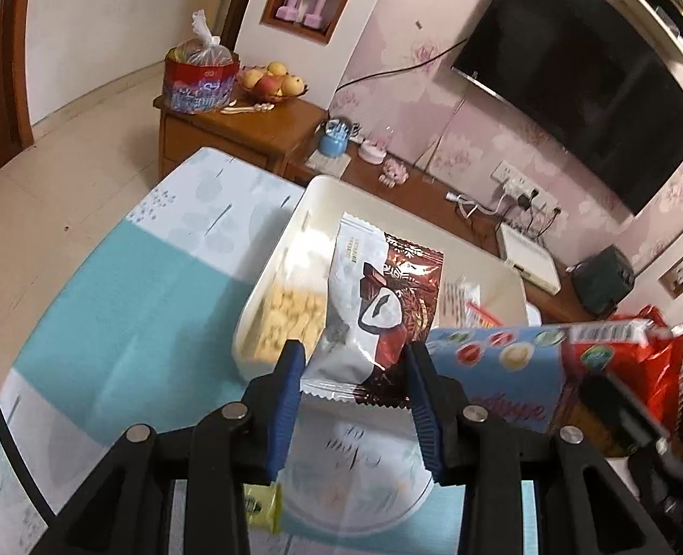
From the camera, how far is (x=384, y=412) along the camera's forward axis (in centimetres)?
26.3

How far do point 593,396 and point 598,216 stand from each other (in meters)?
1.58

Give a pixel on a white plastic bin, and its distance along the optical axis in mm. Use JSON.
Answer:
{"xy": [323, 194], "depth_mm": 395}

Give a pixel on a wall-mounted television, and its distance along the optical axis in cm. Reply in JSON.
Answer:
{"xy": [582, 82], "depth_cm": 78.5}

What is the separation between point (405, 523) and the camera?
0.26 metres

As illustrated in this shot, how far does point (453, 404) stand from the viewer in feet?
0.28

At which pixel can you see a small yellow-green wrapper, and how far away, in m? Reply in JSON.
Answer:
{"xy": [263, 507], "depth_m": 0.218}

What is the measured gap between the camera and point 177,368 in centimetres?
27.5

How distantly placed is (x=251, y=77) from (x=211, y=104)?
0.18 m

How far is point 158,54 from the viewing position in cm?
167.1

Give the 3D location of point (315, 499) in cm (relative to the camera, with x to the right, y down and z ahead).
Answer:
(-2.4, 20.1, 24.9)

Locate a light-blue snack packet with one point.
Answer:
(502, 376)

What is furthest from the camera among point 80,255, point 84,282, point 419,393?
point 80,255

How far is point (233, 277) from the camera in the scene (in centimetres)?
35.8

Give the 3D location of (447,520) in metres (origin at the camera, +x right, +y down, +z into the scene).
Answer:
(0.111, 0.261, 0.267)

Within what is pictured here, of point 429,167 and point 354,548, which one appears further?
point 429,167

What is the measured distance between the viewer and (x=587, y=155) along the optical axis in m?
0.97

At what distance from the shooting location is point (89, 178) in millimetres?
1099

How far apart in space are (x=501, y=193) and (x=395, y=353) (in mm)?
1405

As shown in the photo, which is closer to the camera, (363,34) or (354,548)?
(354,548)

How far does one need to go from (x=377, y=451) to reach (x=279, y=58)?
1.25 meters
